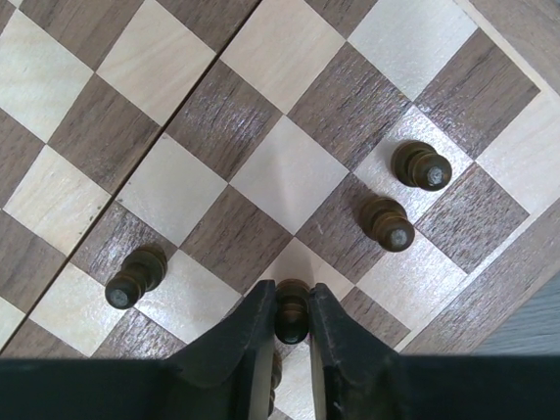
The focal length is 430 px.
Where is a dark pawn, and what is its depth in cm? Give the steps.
Position in the image: (137, 279)
Opposite edges: (122, 264), (148, 290)
Span in the image = sqrt((148 - 122)^2 + (290 - 264)^2) = 37 px
Real span: about 1.3 cm
Distance from the camera = focal length * real span / span in the image = 430 * 1.3 / 37 = 15.1 cm
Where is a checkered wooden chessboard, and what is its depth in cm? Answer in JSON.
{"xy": [189, 126], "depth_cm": 14.3}
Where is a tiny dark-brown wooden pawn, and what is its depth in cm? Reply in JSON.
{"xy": [385, 224], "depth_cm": 12.9}
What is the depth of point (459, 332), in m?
0.165
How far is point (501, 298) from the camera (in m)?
0.161
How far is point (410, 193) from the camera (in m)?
0.149
